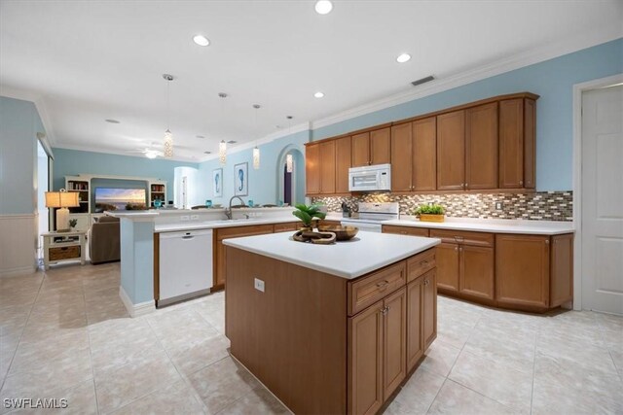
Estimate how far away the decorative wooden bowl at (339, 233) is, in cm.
189.7
